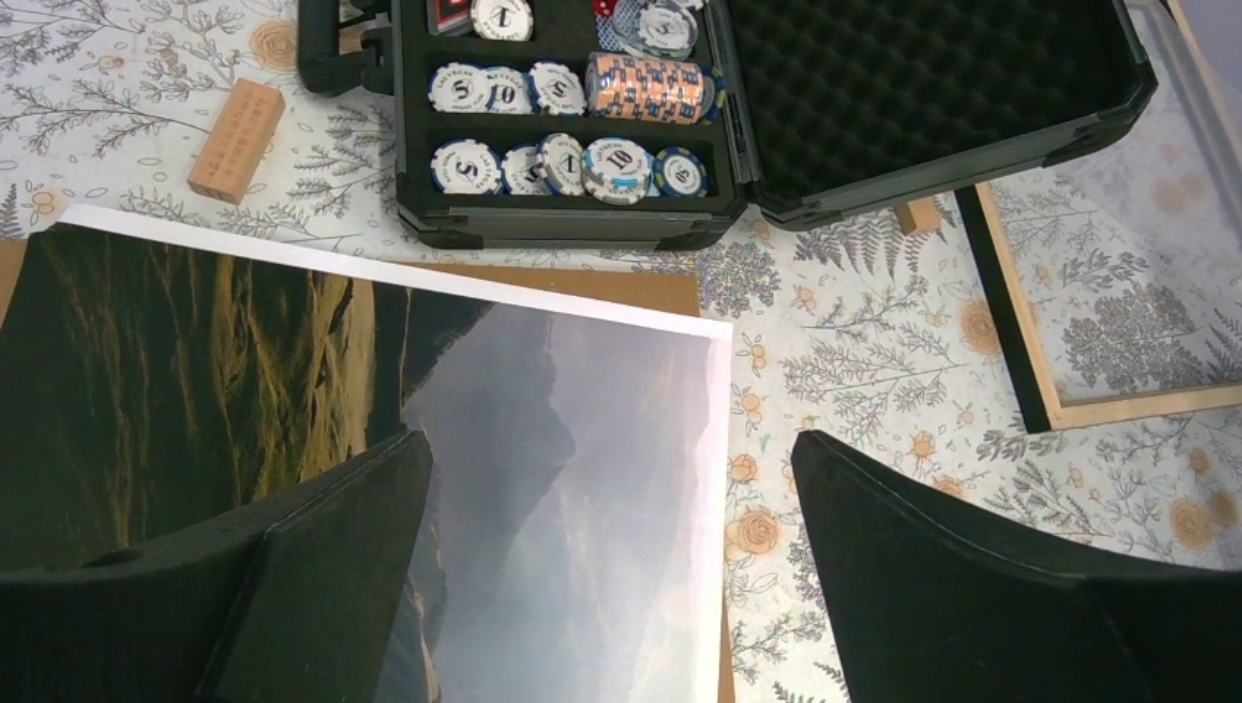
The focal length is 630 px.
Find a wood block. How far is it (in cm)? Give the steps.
Pixel: (235, 139)
Edge pixels: (211, 128), (262, 153)
Size in the image = sqrt((262 - 211)^2 + (153 - 128)^2) = 57 px
Physical size ≈ 3.1 cm
Distance from the camera = focal length * physical size / size in the image = 630 * 3.1 / 57 = 34.3 cm
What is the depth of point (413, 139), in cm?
35.1
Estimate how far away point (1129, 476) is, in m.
0.48
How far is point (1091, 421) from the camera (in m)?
0.47
